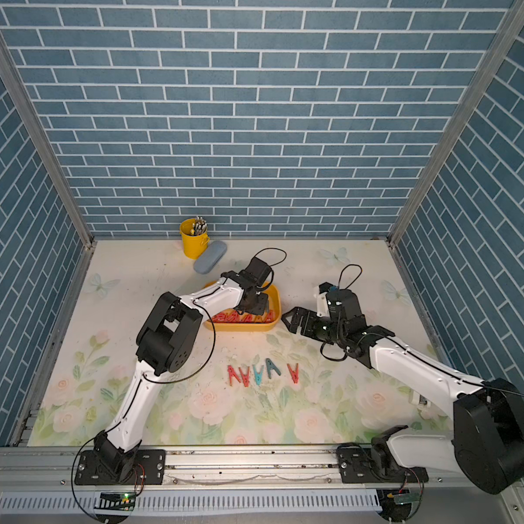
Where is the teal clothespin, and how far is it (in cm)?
(270, 366), 90.6 cm
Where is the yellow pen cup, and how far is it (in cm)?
(195, 239), 110.4 cm
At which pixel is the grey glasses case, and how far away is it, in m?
(208, 259), 1.122 m
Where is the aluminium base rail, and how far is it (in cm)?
(295, 484), 73.6 cm
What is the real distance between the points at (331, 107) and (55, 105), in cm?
75.7
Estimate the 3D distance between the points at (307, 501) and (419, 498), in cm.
24.0
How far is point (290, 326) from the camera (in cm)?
79.2
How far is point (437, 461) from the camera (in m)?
0.533
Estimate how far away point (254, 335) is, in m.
0.975
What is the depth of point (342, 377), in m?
0.894
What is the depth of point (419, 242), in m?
1.124
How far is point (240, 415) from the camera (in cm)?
83.1
